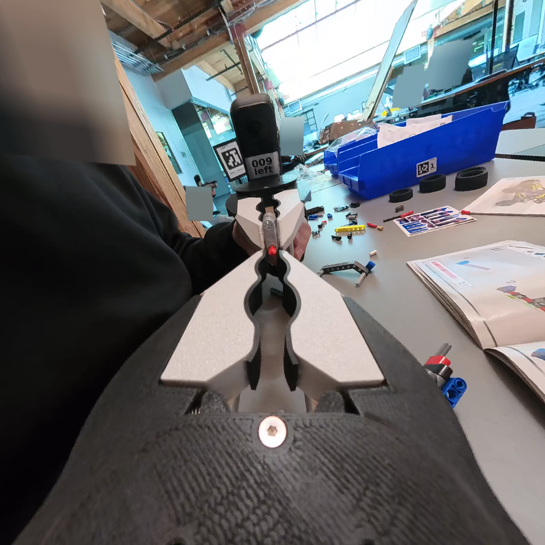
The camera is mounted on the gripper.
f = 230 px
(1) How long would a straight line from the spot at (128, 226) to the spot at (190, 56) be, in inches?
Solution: 228.6 in
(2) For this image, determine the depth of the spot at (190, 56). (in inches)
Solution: 167.9 in
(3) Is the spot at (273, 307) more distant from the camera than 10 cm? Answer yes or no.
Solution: yes
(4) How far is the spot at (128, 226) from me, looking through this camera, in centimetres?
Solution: 26.2 cm
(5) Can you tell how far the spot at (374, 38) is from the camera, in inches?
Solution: 181.5 in
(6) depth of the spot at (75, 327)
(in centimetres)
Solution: 18.4 cm
